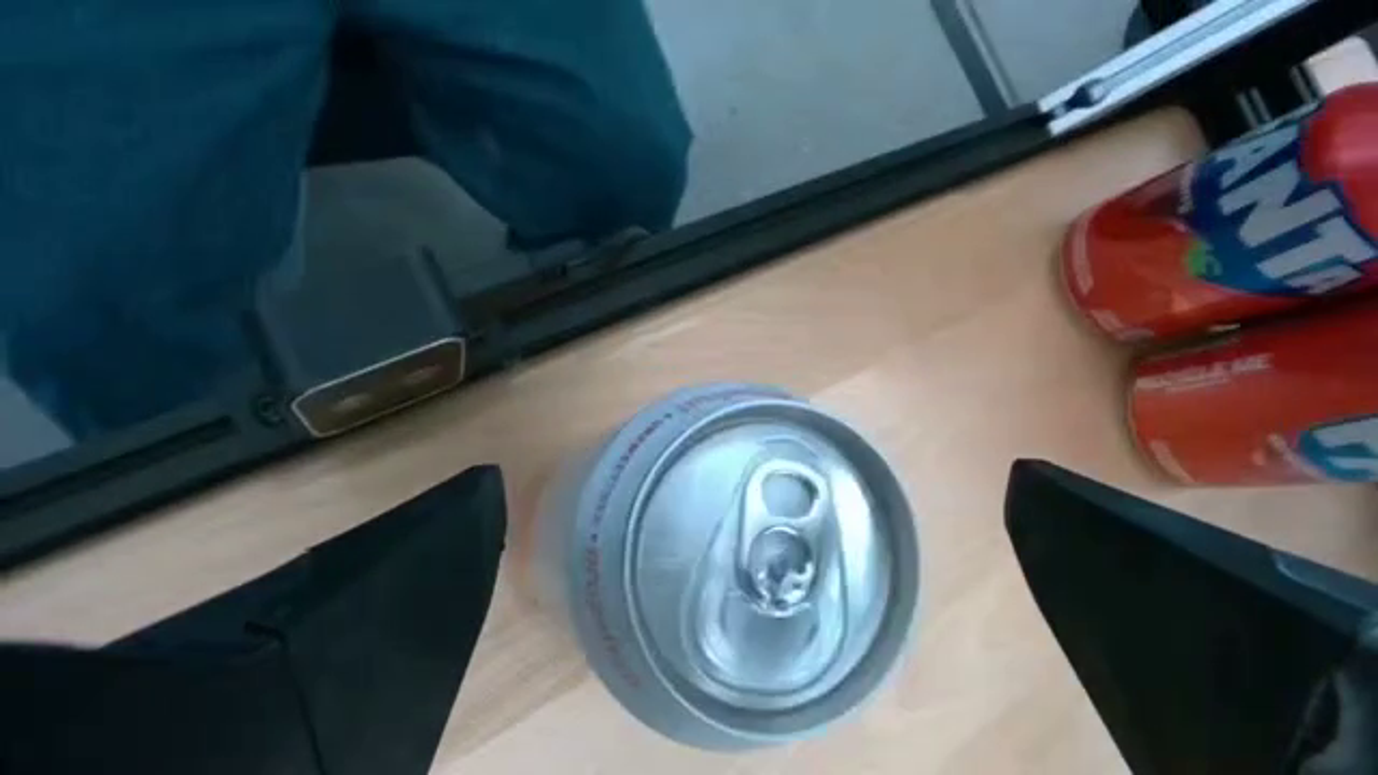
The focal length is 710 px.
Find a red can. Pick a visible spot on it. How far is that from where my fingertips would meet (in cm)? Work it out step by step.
Where the fingertips would meet: at (751, 509), depth ≈ 10.9 cm
Red can: at (1236, 240), depth ≈ 25.5 cm
Ahead = object depth − fingertip depth = 25.5 − 10.9 = 14.6 cm
Right of the fingertips ≈ 19.2 cm
Down from the fingertips ≈ -7.3 cm
Distance = √(ahead² + right² + down²) = √(14.6² + 19.2² + (-7.3)²) = 25.2 cm
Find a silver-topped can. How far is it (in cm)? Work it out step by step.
Location: (728, 537)
Edges: (631, 417), (846, 710)
Size in pixels = √((846 − 631)² + (710 − 417)²) = 363 px
Real size ≈ 6.4 cm
Depth = focal length × real size / size in pixels = 710 × 6.4 / 363 = 12.5 cm
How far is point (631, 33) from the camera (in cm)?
55.6
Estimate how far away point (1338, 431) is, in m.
0.249
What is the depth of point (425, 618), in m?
0.083
